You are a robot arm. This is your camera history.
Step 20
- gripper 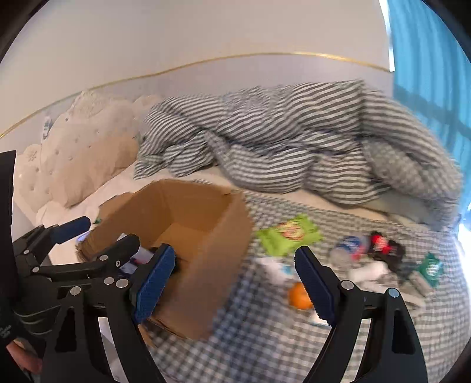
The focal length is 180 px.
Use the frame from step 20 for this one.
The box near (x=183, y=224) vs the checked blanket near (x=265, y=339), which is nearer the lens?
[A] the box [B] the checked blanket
B
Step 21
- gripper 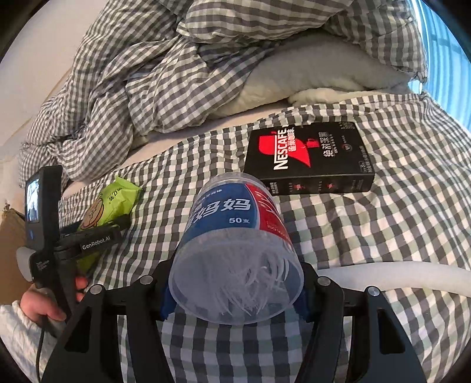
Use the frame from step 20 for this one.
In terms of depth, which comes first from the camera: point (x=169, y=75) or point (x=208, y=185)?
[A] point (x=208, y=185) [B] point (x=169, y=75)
A
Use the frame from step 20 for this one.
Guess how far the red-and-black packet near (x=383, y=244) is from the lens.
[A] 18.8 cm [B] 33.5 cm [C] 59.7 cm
B
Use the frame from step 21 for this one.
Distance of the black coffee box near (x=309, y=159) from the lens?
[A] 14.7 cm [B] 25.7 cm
A
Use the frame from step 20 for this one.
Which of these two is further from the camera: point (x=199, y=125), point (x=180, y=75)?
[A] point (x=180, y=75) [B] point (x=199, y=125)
A
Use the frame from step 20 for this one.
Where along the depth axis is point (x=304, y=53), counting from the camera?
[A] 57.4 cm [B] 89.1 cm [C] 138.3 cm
B
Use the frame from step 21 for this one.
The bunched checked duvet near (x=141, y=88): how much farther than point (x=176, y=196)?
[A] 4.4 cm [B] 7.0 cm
A
